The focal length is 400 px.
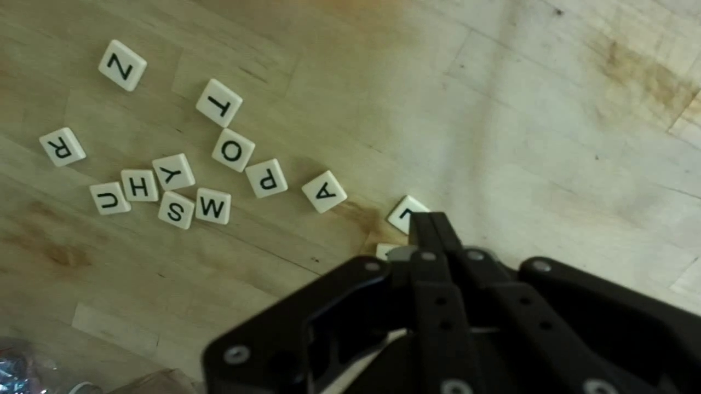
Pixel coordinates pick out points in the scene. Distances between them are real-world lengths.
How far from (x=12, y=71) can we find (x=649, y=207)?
13.66 inches

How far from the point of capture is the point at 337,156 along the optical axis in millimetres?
218

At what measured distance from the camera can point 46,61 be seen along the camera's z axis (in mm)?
213

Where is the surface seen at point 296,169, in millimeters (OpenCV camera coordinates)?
(-32, -16, 222)

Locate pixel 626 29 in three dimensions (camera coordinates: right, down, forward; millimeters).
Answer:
(124, -78, 184)

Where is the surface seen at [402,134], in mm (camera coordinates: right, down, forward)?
(26, -34, 210)

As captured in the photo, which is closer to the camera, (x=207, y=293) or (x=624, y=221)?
(x=624, y=221)

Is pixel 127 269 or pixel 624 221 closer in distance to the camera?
pixel 624 221

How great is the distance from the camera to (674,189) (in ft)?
0.682

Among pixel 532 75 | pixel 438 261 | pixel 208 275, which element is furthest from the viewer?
pixel 208 275

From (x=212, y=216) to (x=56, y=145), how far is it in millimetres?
94

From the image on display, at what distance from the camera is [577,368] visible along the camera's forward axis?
7.3cm

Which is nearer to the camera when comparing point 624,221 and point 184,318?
point 624,221

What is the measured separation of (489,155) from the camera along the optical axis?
21.0cm

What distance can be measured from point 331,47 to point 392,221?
98mm

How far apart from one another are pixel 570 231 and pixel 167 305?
0.824 feet

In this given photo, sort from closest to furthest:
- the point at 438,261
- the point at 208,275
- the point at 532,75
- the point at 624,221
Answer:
the point at 438,261, the point at 532,75, the point at 624,221, the point at 208,275

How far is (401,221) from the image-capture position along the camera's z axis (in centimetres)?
22.7

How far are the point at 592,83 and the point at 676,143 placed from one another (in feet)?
0.175

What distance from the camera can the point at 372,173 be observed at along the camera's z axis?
0.719 feet

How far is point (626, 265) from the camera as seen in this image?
22.6 centimetres

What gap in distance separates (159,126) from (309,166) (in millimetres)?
85

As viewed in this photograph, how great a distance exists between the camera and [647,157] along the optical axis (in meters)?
0.203
